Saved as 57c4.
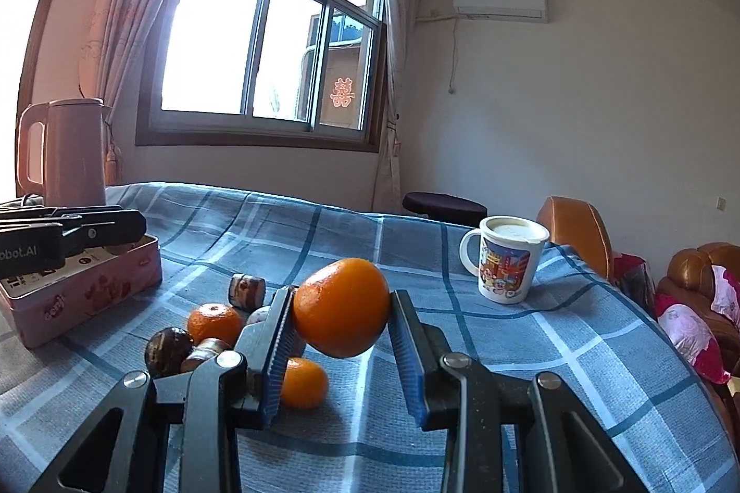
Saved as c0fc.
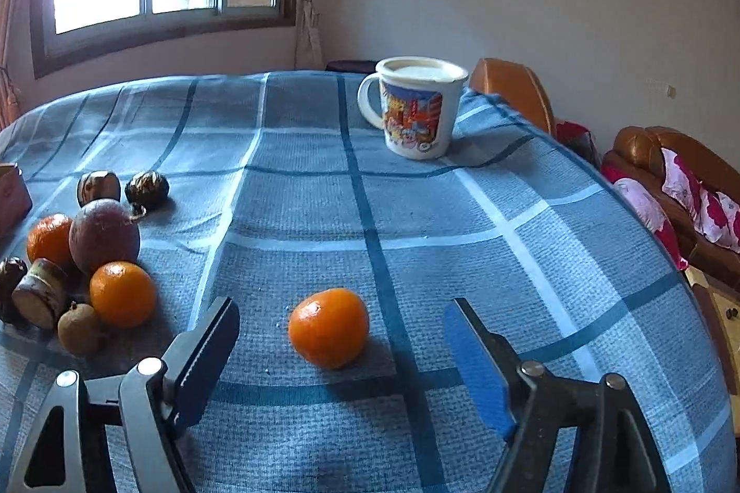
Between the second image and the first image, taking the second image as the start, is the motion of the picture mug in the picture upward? No
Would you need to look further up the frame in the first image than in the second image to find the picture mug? No
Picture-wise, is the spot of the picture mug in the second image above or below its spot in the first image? Above
